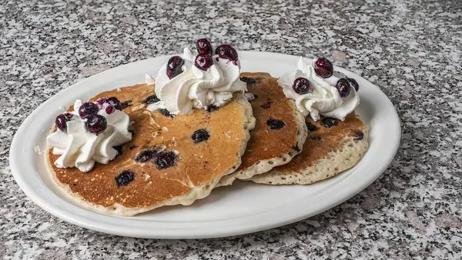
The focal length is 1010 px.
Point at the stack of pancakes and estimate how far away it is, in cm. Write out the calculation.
Location: (214, 156)
Edges: (55, 175), (366, 126)
Apparent span = sqrt((366 - 55)^2 + (175 - 126)^2) = 315 px
Physical span: about 27.0 cm
Depth = focal length * physical span / apparent span = 1010 * 27.0 / 315 = 86.6 cm
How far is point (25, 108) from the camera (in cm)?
103.8
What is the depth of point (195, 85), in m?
0.901
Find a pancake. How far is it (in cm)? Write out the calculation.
Location: (159, 138)
Edges: (69, 191), (252, 122)
Apparent span = sqrt((252 - 69)^2 + (191 - 122)^2) = 196 px
Physical span: about 16.5 cm
Depth = focal length * physical span / apparent span = 1010 * 16.5 / 196 = 85.0 cm
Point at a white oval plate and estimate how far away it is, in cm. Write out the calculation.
Location: (219, 202)
Edges: (13, 168), (389, 162)
Apparent span = sqrt((389 - 13)^2 + (168 - 162)^2) = 376 px
Physical span: about 31.5 cm
Depth = focal length * physical span / apparent span = 1010 * 31.5 / 376 = 84.6 cm
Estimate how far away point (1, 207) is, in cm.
87.6
